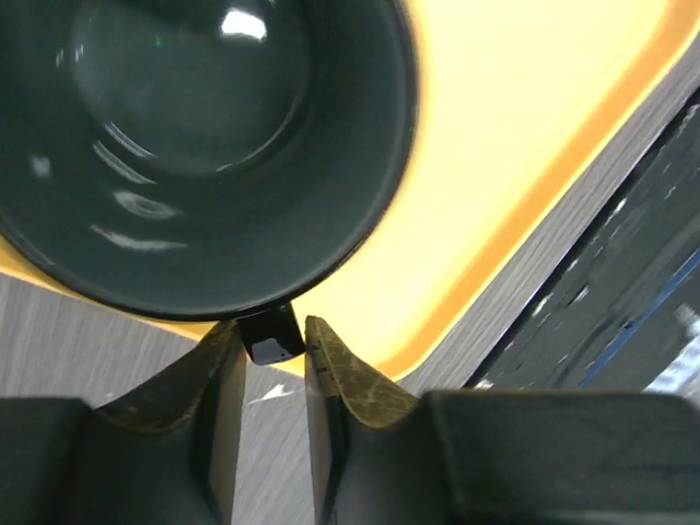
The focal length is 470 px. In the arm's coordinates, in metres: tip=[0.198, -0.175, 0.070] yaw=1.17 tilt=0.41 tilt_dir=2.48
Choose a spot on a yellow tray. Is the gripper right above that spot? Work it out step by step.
Yellow tray: pixel (540, 68)
Where the gripper would land: (272, 322)
Offset right in the picture ≈ 0.109 m
Offset up in the picture ≈ 0.069 m
Picture right, in the arm's axes = (cos(yaw), sin(yaw)) = (cos(1.17), sin(1.17)) = (0.390, 0.921)
Picture up, in the arm's axes = (-sin(yaw), cos(yaw)) = (-0.921, 0.390)
Move = offset right · picture right + offset up · picture up = 0.109 · (0.390, 0.921) + 0.069 · (-0.921, 0.390) = (-0.021, 0.127) m
Target = tip + move = (0.198, -0.175) + (-0.021, 0.127) = (0.177, -0.048) m
Distance to move = √((-0.021)² + 0.127²) = 0.129 m
Lined up (within 0.02 m)? 0.129 ≥ 0.02, so no
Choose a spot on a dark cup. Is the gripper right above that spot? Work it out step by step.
Dark cup: pixel (176, 131)
Where the gripper would land: (272, 322)
Offset right in the picture ≈ -0.029 m
Offset up in the picture ≈ 0.051 m
Picture right, in the arm's axes = (cos(yaw), sin(yaw)) = (cos(1.17), sin(1.17)) = (0.390, 0.921)
Picture up, in the arm's axes = (-sin(yaw), cos(yaw)) = (-0.921, 0.390)
Move = offset right · picture right + offset up · picture up = -0.029 · (0.390, 0.921) + 0.051 · (-0.921, 0.390) = (-0.058, -0.007) m
Target = tip + move = (0.198, -0.175) + (-0.058, -0.007) = (0.140, -0.182) m
Distance to move = √((-0.058)² + (-0.007)²) = 0.058 m
Lined up (within 0.02 m)? 0.058 ≥ 0.02, so no
